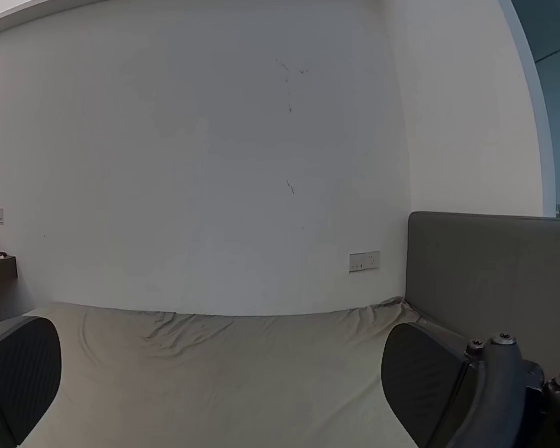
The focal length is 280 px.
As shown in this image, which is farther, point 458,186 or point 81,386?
point 458,186

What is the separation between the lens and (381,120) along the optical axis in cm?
143.3

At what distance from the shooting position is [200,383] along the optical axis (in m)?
0.825

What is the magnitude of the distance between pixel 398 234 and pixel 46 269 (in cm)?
197.4

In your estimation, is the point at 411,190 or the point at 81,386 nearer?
the point at 81,386

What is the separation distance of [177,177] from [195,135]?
0.742 ft

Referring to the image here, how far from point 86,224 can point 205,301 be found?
74.3cm

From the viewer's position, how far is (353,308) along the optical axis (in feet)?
4.827

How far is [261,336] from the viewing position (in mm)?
1193

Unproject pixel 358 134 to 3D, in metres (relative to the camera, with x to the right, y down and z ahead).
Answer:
(0.426, -0.454, 1.417)

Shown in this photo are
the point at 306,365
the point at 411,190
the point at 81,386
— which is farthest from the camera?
the point at 411,190

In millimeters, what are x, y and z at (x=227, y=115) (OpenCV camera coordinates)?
(-251, -534, 1305)

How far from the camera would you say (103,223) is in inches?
49.52

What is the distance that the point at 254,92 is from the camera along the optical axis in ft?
4.319

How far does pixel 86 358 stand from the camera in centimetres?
82.7

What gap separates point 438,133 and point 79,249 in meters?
1.900

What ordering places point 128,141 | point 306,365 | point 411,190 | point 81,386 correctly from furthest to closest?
point 411,190
point 128,141
point 306,365
point 81,386

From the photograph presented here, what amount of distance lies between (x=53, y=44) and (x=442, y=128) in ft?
7.289

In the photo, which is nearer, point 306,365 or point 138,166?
point 306,365

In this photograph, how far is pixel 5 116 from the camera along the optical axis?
108.1 centimetres

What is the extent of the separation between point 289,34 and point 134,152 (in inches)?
41.54

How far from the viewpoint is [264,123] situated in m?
1.337

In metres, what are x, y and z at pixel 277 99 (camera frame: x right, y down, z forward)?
(0.000, -0.622, 1.337)
